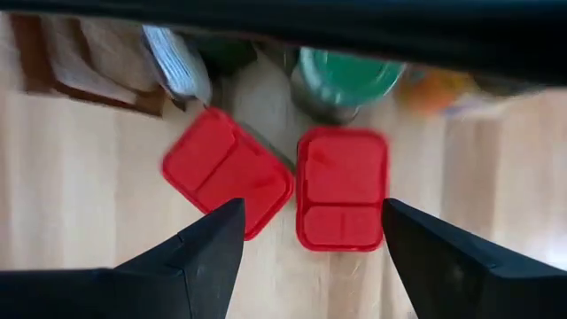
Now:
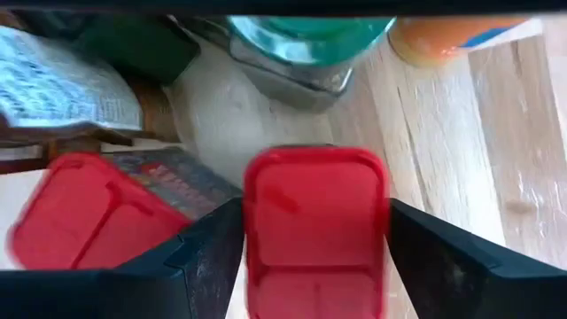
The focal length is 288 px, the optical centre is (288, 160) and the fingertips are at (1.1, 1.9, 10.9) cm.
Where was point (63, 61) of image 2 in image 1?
[181, 49]
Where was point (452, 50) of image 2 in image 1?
[433, 113]
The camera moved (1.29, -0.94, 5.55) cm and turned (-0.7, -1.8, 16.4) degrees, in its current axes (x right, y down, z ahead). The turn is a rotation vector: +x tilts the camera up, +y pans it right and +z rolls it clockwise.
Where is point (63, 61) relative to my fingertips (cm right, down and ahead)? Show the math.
In image 1: (181, 49)
Lens distortion: small
With the camera's turn undone = (181, 49) rotated by (0.7, 1.8, -16.4) degrees = (164, 80)
Disparity in x = 164 − 63 = 101 px
Pixels from centre = 164 − 288 = -124 px
Depth = (focal length × move right − pixels from centre × move ahead) ÷ disparity = (288 × 1.29 − (-124) × 5.55) ÷ 101 = (371.52 − (-688.2)) ÷ 101 = 1059.72 ÷ 101 = 10.5 cm
Right of the camera = (x − centre x) × depth ÷ focal length = (63 − 288) × 10.5 ÷ 288 = -8.2 cm
Down from the camera = (y − centre y) × depth ÷ focal length = (61 − 160) × 10.5 ÷ 288 = -3.6 cm
From the fingertips = (right, down, depth) − fingertips = (-8.2, -3.6, 10.5) − (1.1, 1.9, 10.9) = (-9.3, -5.5, -0.4) cm
Between the fingers? no
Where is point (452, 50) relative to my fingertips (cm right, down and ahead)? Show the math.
In image 1: (433, 113)
Lens distortion: small
With the camera's turn undone = (433, 113) rotated by (0.7, 1.8, -16.4) degrees = (425, 68)
Disparity in x = 425 − 452 = -27 px
Pixels from centre = 425 − 288 = 137 px
Depth = (focal length × move right − pixels from centre × move ahead) ÷ disparity = (288 × 1.29 − 137 × 5.55) ÷ (-27) = (371.52 − 760.35) ÷ (-27) = -388.83 ÷ (-27) = 14.4 cm
Right of the camera = (x − centre x) × depth ÷ focal length = (452 − 288) × 14.4 ÷ 288 = 8.2 cm
Down from the camera = (y − centre y) × depth ÷ focal length = (50 − 160) × 14.4 ÷ 288 = -5.5 cm
From the fingertips = (right, down, depth) − fingertips = (8.2, -5.5, 14.4) − (1.1, 1.9, 10.9) = (7.1, -7.4, 3.5) cm
Between the fingers? no
